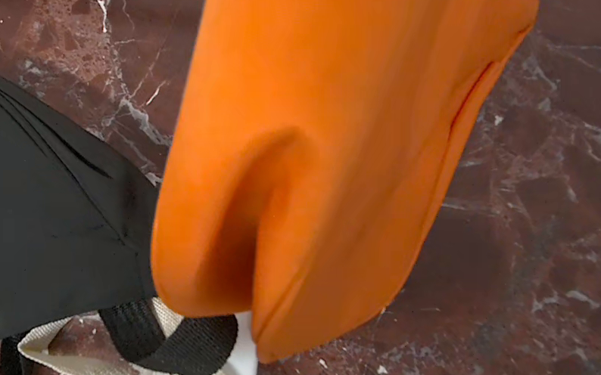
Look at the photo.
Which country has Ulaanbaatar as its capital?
Mongolia

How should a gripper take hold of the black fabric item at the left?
Pinch a fold of the fabric gently and lift slowly, so the straps don't snag.

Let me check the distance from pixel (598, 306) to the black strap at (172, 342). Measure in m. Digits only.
0.236

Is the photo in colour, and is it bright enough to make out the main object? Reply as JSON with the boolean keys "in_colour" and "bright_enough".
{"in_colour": true, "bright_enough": true}

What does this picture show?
A smooth orange item with a fold in it is seen close up above a reddish-brown, marble-patterned surface, with black fabric and black and cream straps at the left.

